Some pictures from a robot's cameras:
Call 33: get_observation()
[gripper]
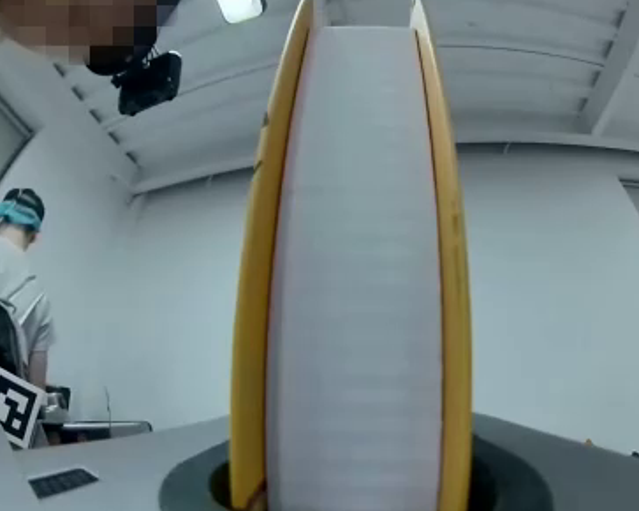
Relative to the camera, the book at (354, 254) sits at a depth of 0.07 m.
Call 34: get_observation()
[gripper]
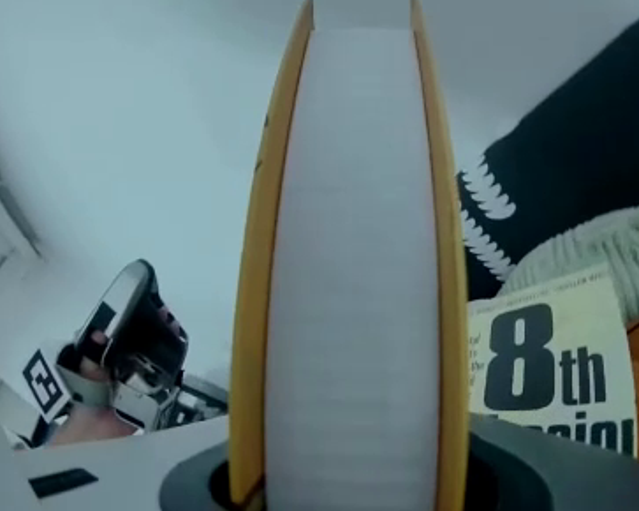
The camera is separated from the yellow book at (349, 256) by 0.07 m.
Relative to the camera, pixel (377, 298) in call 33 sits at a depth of 0.06 m.
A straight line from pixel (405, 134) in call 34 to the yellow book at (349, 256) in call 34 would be 0.04 m long.
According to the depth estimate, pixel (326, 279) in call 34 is 0.06 m from the camera.
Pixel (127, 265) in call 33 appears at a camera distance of 1.93 m.
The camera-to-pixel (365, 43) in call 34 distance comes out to 0.09 m.
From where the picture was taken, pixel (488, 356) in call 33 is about 1.07 m away.
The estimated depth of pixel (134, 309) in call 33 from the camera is 1.71 m.
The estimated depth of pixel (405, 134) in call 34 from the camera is 0.07 m.
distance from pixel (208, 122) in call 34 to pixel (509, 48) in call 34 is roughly 0.53 m
